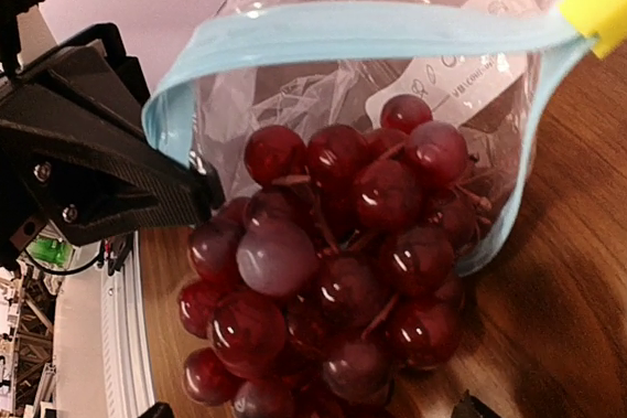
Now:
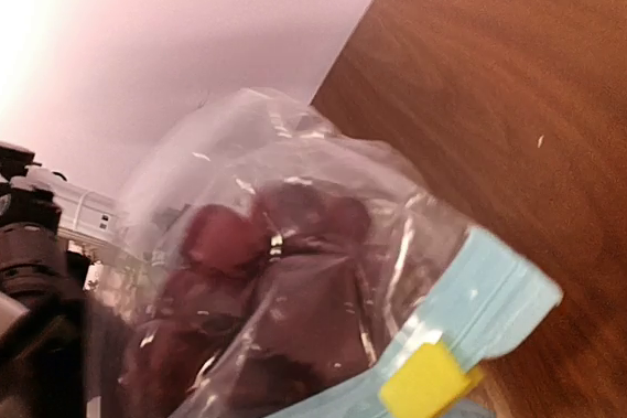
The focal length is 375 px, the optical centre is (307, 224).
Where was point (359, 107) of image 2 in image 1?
hidden
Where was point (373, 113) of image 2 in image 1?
hidden
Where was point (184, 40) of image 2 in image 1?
[70, 6]
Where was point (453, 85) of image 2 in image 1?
hidden
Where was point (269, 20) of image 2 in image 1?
out of view
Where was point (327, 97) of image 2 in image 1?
hidden
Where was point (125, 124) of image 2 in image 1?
hidden
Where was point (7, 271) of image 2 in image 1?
moved
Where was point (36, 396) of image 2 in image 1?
on the gripper
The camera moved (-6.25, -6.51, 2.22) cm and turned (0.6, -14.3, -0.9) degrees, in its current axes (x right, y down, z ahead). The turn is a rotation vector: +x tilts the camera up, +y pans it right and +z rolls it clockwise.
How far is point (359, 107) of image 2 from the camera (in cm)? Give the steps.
Same point in image 1: hidden, so can't triangulate
Depth ≈ 41.0 cm
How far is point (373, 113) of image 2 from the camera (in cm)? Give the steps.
Same point in image 1: hidden, so can't triangulate
Depth ≈ 38.3 cm
